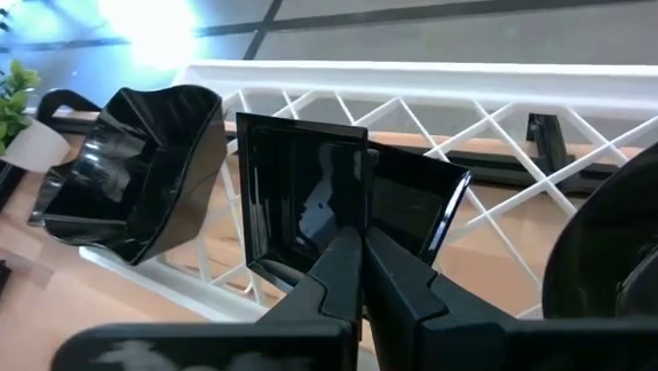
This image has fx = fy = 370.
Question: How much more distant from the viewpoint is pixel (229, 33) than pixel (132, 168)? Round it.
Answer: About 1.9 meters.

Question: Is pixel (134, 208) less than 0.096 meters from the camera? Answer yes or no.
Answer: No.

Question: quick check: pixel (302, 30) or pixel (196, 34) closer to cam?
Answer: Pixel (302, 30).

